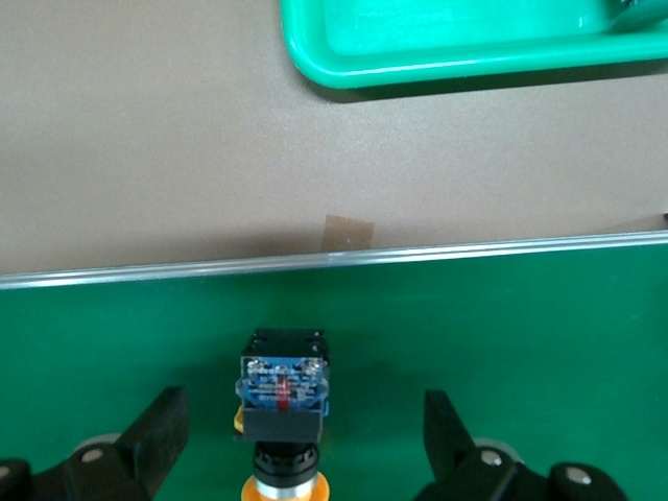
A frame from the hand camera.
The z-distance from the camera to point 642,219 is 9.4 inches.
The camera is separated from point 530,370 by 7.3 inches.
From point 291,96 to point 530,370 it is 7.5 inches.
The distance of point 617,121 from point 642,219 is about 2.4 inches.
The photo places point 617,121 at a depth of 9.1 inches.
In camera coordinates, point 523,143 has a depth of 9.2 inches.
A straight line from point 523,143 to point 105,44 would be 9.8 inches long.
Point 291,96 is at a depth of 9.2 inches.
